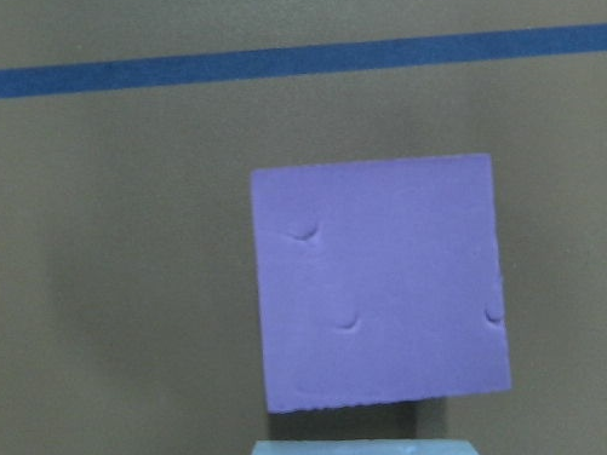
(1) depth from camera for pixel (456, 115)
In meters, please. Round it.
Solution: 0.20m
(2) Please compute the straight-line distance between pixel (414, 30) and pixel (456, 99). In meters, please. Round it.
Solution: 0.03m
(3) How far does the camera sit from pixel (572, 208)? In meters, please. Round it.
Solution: 0.20m
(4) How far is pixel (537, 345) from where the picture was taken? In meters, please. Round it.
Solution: 0.20m
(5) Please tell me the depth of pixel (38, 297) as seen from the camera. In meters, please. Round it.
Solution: 0.20m
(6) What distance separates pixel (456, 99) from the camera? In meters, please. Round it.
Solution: 0.20m
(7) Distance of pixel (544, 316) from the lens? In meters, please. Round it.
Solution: 0.20m
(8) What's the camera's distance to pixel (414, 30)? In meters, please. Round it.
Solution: 0.20m
